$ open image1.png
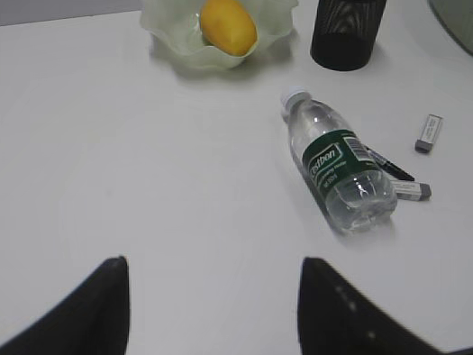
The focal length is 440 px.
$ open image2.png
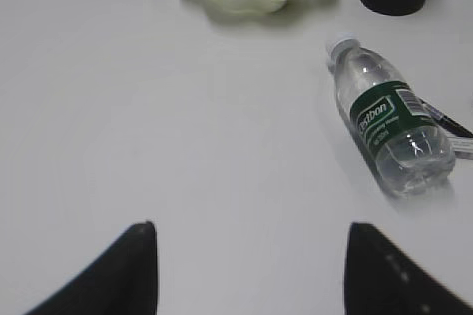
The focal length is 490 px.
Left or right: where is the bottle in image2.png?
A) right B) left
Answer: A) right
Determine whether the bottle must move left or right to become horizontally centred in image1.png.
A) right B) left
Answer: B) left
